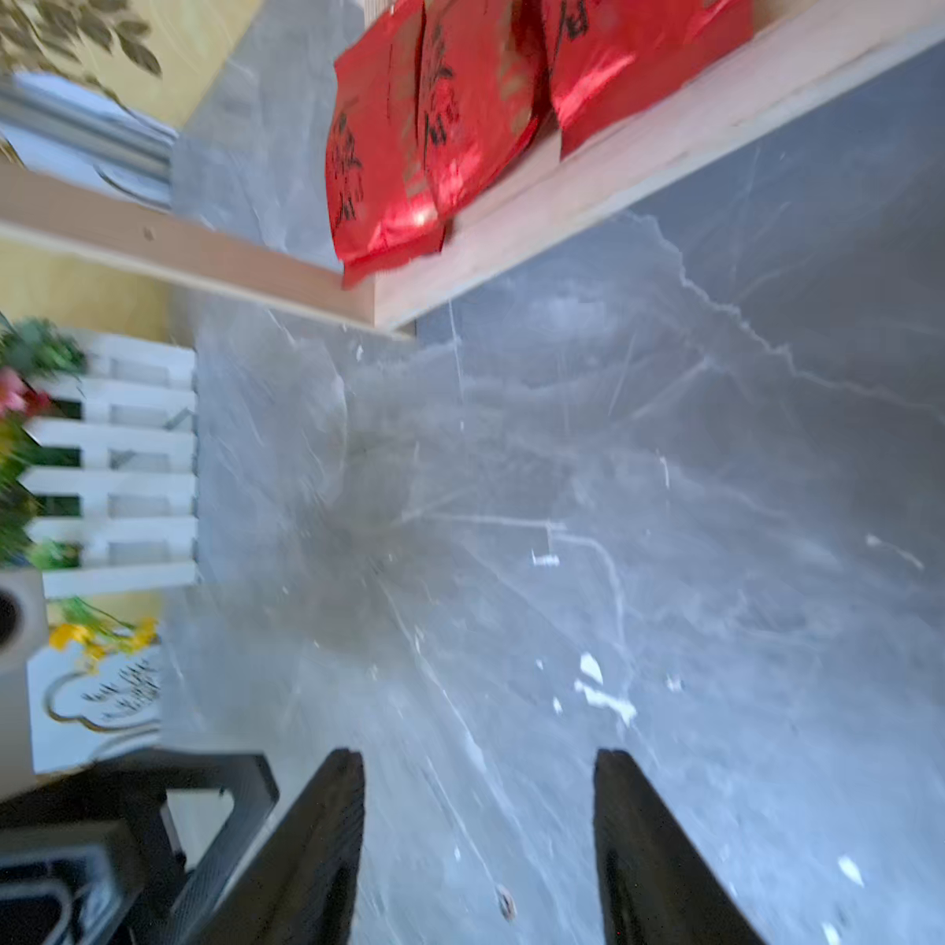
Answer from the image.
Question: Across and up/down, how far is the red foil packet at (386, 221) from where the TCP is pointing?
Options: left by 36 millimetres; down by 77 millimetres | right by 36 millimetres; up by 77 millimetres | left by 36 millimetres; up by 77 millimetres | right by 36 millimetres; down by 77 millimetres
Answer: left by 36 millimetres; up by 77 millimetres

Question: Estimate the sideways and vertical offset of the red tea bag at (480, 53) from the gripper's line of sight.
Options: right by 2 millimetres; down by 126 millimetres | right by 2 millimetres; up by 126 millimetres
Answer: right by 2 millimetres; up by 126 millimetres

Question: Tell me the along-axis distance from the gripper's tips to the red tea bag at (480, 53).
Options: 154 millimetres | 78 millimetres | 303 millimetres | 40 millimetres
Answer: 154 millimetres

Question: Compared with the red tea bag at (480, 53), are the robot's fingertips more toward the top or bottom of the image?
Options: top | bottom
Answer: bottom

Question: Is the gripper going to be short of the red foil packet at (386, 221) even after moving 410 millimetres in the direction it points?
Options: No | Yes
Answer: No

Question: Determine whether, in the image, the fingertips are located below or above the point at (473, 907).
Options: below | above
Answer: above

